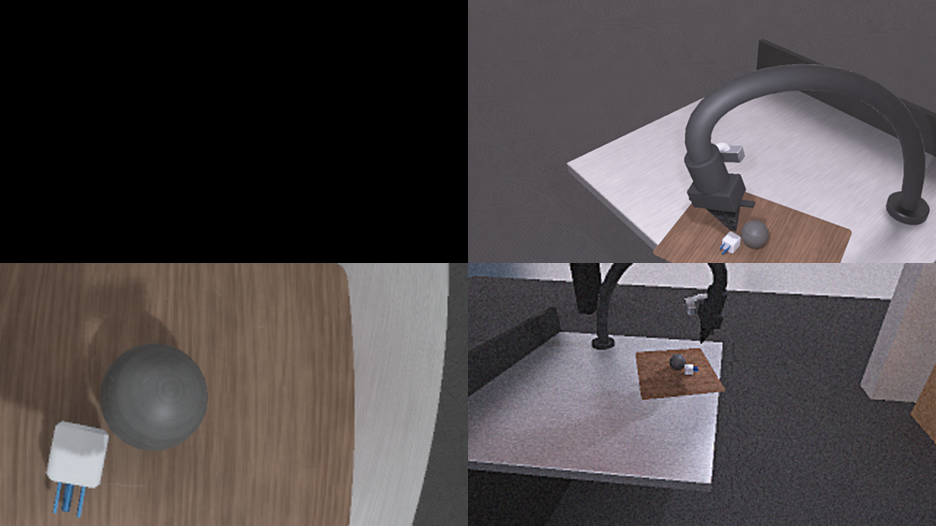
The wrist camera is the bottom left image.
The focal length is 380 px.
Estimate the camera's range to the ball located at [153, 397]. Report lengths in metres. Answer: 0.170 metres
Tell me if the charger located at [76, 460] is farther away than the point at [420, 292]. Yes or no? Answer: no
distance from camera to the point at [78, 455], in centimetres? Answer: 17.5 centimetres
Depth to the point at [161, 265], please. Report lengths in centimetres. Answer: 24.1 centimetres
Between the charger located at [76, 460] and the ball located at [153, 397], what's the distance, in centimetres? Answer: 5.1 centimetres
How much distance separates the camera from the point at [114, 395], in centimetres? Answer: 17.3 centimetres
